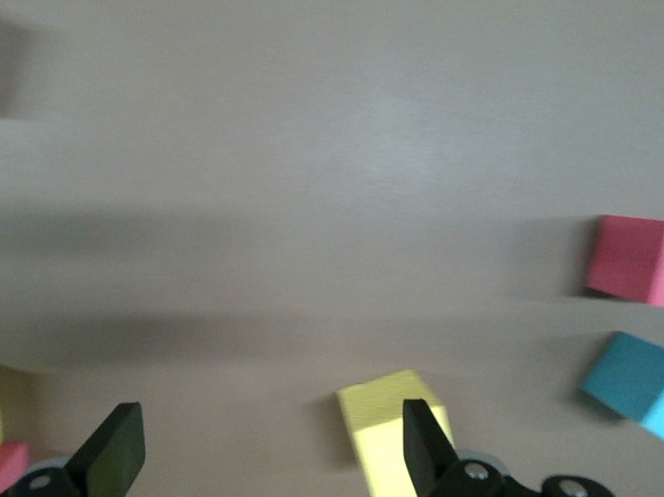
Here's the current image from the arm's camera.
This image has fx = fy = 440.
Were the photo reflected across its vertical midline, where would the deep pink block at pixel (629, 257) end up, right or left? left
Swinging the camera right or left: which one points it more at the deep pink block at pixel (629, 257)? right
